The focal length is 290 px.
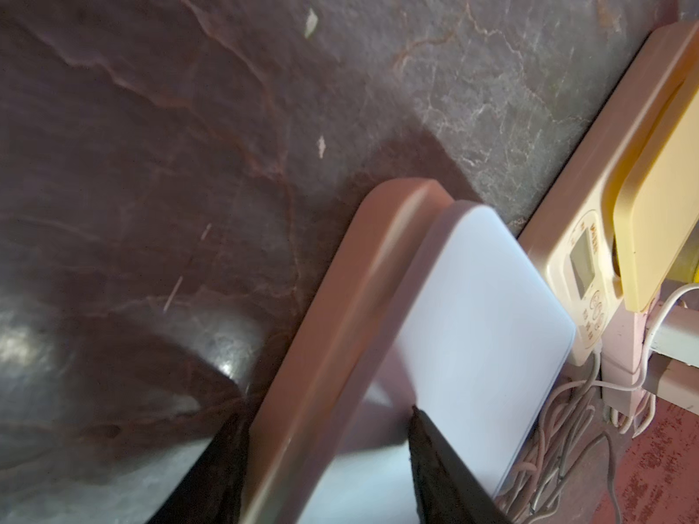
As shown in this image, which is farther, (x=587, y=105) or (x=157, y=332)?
(x=587, y=105)

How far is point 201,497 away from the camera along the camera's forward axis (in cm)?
6.2

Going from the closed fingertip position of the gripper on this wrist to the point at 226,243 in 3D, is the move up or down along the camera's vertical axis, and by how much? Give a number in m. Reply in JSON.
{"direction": "up", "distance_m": 0.055}

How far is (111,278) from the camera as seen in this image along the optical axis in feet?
0.219

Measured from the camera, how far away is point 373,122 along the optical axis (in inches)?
3.79

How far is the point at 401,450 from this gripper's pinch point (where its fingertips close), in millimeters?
25

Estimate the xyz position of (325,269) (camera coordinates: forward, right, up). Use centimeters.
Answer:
(10.2, -0.9, -0.3)

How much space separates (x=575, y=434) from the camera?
0.334 m

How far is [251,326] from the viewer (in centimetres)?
9.1

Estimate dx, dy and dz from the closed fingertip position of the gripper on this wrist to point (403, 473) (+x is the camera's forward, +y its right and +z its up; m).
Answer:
(0.005, 0.025, -0.016)

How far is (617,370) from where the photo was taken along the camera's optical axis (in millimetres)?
319

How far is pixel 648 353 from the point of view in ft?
0.954

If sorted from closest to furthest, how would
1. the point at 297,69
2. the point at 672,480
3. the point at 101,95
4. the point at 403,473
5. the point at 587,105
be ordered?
the point at 101,95 → the point at 297,69 → the point at 403,473 → the point at 587,105 → the point at 672,480

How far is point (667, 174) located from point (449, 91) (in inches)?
5.41

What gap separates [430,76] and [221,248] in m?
0.088

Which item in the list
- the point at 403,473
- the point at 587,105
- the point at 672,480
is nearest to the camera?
the point at 403,473

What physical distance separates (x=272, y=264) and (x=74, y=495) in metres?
0.079

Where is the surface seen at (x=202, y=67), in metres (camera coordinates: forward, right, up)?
(0.067, -0.035, 0.043)

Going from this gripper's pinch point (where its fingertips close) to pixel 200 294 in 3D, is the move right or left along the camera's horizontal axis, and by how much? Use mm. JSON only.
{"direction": "left", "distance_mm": 35}

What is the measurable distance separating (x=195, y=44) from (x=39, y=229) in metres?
0.051

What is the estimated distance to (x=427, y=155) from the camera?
11.3cm

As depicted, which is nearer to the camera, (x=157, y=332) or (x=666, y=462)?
(x=157, y=332)

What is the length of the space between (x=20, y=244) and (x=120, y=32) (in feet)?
0.152

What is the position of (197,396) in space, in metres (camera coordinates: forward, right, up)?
(0.087, -0.047, -0.039)

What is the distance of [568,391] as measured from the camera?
29.3 centimetres

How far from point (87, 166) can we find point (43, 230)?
0.016 m

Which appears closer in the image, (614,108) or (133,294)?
(133,294)
